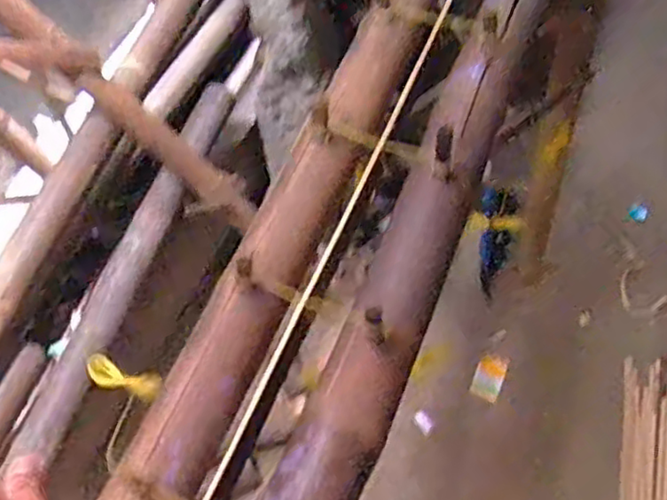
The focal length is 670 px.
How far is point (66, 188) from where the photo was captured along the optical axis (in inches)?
44.48

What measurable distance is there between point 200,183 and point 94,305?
0.944 ft

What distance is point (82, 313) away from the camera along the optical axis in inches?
45.18

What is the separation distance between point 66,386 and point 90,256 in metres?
0.23

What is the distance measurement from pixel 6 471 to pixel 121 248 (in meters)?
0.41

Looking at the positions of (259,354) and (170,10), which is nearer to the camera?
(259,354)

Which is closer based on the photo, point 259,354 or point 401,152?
point 259,354

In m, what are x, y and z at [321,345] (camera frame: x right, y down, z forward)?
(-0.010, 0.079, 0.562)

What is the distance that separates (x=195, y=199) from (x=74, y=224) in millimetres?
220

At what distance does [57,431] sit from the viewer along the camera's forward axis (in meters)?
1.03

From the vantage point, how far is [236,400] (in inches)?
22.54

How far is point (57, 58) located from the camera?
3.492 ft

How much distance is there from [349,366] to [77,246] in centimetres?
75.1

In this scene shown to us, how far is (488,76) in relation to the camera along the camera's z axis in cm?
72.1

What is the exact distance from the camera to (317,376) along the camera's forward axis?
55.4 cm

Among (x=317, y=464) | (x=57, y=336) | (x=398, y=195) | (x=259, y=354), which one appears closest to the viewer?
(x=317, y=464)

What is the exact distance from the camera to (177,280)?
49.44 inches

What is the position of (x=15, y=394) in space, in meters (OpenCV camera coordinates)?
(-0.488, 0.221, 1.036)

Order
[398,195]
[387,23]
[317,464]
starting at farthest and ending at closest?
1. [387,23]
2. [398,195]
3. [317,464]

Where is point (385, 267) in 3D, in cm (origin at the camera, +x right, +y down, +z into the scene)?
(4.9, 1.6, 63.5)

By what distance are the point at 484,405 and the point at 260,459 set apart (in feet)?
3.47

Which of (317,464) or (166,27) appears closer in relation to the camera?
(317,464)

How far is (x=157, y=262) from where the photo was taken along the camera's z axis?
4.054 ft
